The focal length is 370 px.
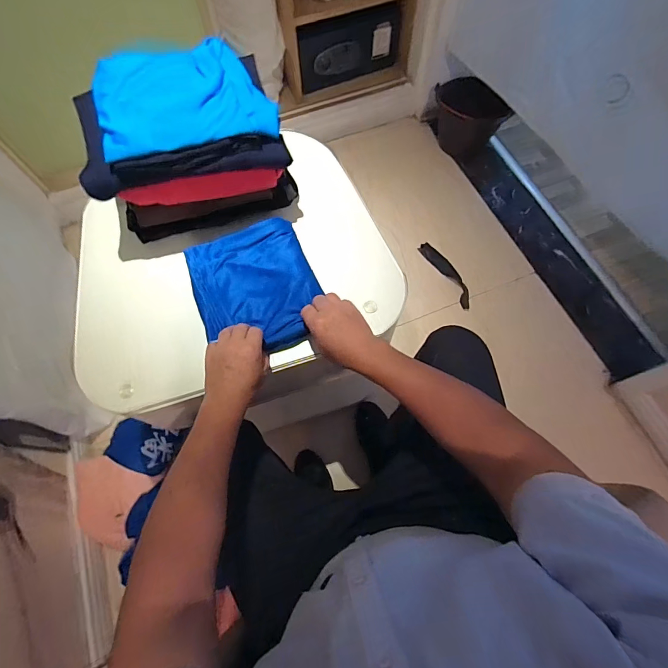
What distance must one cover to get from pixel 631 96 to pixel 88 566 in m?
1.785

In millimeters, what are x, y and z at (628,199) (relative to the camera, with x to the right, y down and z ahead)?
(894, -410, 1122)

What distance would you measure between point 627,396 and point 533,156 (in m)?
0.994

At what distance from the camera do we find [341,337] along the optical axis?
1.765ft

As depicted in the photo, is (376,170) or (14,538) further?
(376,170)

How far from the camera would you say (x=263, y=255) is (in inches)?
26.14

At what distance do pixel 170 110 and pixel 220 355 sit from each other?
38.7 cm

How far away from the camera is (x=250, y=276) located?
655 mm

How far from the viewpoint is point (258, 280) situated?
65.3cm

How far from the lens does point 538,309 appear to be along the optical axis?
1.301 meters

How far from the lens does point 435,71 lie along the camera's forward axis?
144.6cm

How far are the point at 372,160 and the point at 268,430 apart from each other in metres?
1.274

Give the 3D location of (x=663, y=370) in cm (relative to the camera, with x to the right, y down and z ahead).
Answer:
(87.7, 9.8, 98.6)

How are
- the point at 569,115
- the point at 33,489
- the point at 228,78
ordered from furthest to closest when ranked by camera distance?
the point at 569,115 → the point at 33,489 → the point at 228,78

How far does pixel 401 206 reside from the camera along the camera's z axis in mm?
1505

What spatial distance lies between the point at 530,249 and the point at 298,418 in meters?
1.055

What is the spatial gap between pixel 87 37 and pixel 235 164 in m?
1.236

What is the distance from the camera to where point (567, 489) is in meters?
0.330

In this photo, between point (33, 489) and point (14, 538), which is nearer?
point (14, 538)

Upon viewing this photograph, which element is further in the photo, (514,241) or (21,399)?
(514,241)

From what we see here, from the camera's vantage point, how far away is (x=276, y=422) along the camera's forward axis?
109.5 cm

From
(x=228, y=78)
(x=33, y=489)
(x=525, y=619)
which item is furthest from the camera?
(x=33, y=489)

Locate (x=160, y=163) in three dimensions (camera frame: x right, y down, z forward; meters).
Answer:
(-0.267, -0.262, 0.569)
